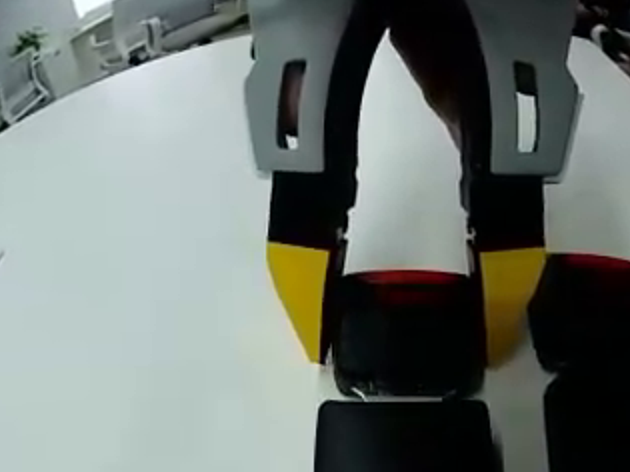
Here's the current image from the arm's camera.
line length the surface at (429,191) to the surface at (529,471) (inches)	6.0
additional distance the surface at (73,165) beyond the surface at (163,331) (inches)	7.4
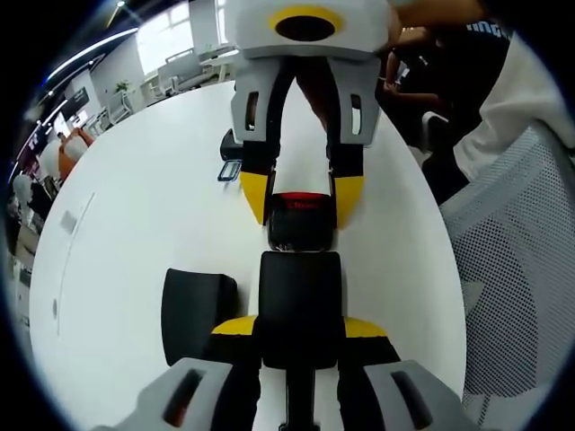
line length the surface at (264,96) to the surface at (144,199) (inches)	7.5
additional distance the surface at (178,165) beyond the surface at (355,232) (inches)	2.0
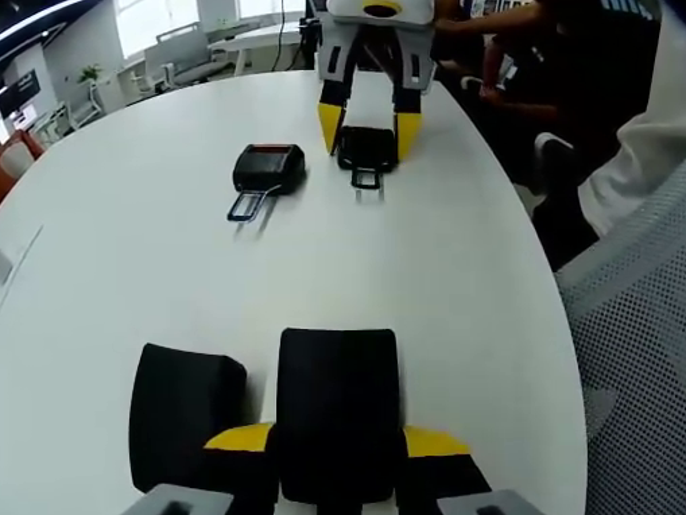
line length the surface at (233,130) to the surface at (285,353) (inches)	11.5
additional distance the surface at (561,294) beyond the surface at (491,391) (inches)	1.8
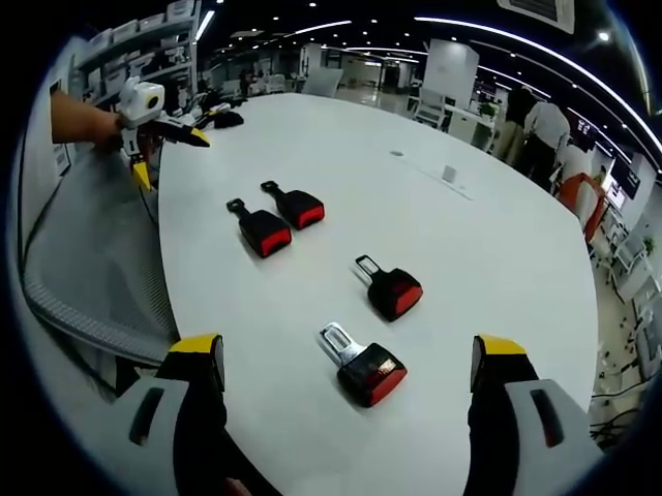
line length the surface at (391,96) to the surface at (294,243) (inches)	213.5
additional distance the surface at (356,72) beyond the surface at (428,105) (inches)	60.6
